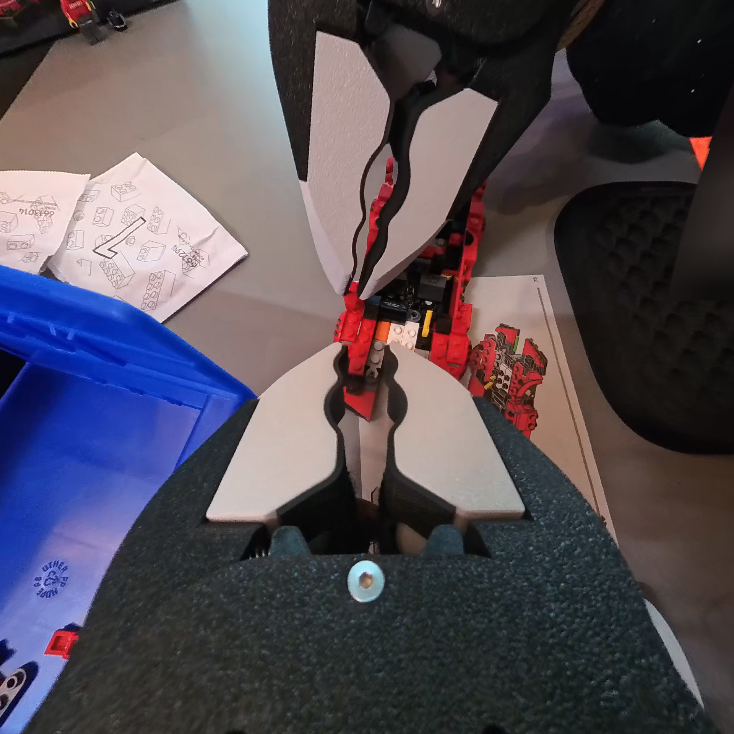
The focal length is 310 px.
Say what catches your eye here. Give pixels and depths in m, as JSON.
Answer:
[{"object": "open instruction booklet", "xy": [520, 312], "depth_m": 0.198}, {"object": "partly built red lego car", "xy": [405, 329], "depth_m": 0.175}, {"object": "blue bin", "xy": [99, 397], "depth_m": 0.173}]

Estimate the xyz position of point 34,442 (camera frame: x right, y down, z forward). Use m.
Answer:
(-0.178, 0.041, 0.165)

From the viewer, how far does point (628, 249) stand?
7.58 inches

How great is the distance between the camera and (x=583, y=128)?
0.26 metres

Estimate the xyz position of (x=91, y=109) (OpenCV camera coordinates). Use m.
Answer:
(-0.230, -0.214, 0.257)

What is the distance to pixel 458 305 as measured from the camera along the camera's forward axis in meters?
0.17

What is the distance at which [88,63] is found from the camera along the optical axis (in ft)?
0.91

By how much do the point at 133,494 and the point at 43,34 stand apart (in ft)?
1.39

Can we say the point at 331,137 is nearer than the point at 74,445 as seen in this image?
Yes

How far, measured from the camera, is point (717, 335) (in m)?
0.17

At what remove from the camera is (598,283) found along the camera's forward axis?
188mm

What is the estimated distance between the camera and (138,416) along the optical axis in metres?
0.17

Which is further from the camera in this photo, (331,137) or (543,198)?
(543,198)

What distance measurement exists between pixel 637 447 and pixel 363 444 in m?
0.15

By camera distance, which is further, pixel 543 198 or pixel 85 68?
pixel 85 68

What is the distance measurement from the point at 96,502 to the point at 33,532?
0.03m

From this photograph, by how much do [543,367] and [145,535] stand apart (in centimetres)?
19.7

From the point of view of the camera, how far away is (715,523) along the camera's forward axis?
158 mm
